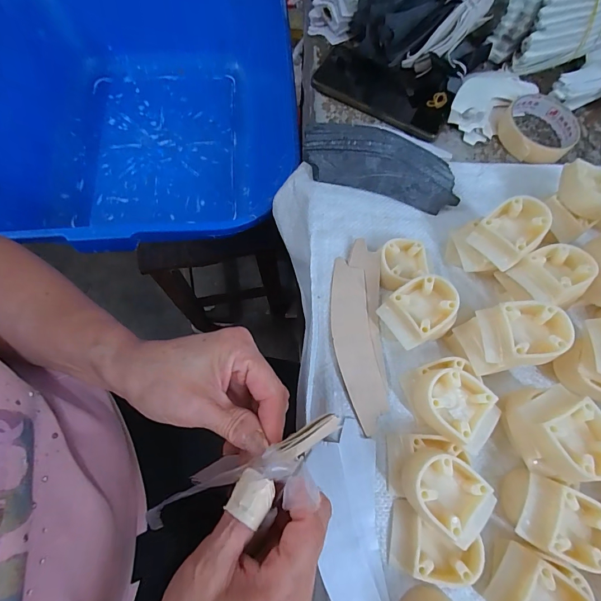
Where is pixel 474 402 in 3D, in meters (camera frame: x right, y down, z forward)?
(0.136, 0.080, 0.276)

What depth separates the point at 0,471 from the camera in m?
0.18

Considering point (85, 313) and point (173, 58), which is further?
point (173, 58)

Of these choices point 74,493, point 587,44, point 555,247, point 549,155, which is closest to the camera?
point 74,493

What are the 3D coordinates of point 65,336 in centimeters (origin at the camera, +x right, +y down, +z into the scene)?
(-15.3, 2.3, 23.0)

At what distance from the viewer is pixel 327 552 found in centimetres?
25.8

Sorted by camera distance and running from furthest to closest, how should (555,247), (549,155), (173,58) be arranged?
(173,58) → (549,155) → (555,247)

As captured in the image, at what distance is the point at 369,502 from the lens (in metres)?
0.27

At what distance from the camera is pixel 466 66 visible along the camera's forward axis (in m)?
0.44

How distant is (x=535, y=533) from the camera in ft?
0.82

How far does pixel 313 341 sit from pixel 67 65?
76.6 centimetres

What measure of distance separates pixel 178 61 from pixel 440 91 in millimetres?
619

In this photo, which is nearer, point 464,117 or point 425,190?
point 425,190

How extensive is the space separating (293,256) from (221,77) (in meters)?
0.60

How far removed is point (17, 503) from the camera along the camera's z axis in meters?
0.19

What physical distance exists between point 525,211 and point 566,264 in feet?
0.19

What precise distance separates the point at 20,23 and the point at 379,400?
86.0 centimetres

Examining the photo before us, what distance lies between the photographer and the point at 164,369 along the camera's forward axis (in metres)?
0.20

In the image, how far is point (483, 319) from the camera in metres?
0.29

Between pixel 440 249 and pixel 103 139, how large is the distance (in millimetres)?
683

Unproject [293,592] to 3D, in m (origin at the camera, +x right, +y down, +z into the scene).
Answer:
(-0.003, 0.139, 0.168)

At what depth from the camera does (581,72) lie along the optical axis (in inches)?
17.76

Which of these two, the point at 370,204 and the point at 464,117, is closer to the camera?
the point at 370,204
